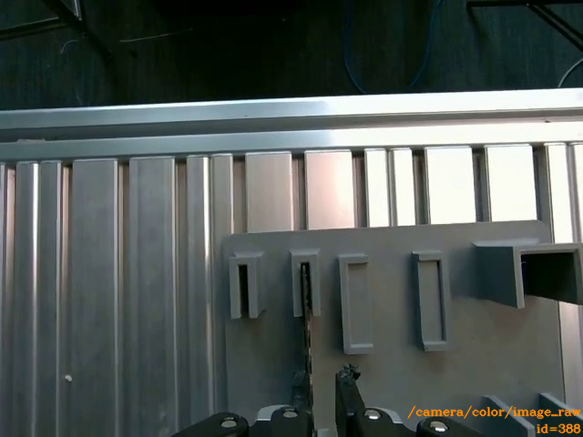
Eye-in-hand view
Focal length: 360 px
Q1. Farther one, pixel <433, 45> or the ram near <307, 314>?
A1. Pixel <433, 45>.

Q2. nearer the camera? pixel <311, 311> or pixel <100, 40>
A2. Pixel <311, 311>.

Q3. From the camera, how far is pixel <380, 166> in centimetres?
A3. 23.7 cm.

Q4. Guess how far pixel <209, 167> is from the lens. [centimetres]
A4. 24.0 cm.

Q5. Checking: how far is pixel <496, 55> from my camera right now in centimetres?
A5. 103.7 cm.

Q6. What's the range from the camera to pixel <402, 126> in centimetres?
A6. 24.2 cm.

